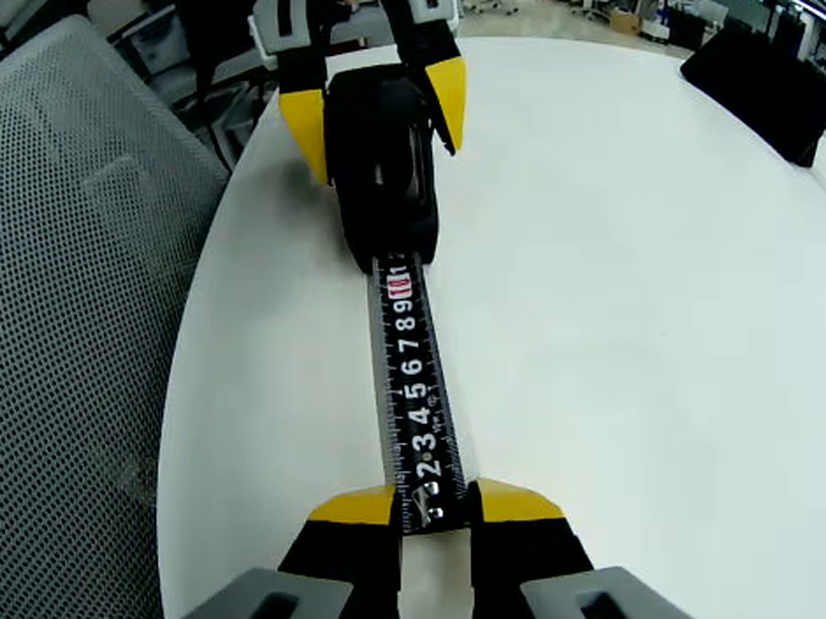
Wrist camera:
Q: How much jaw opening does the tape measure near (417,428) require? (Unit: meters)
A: 0.024 m
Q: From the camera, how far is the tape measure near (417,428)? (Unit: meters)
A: 0.128 m
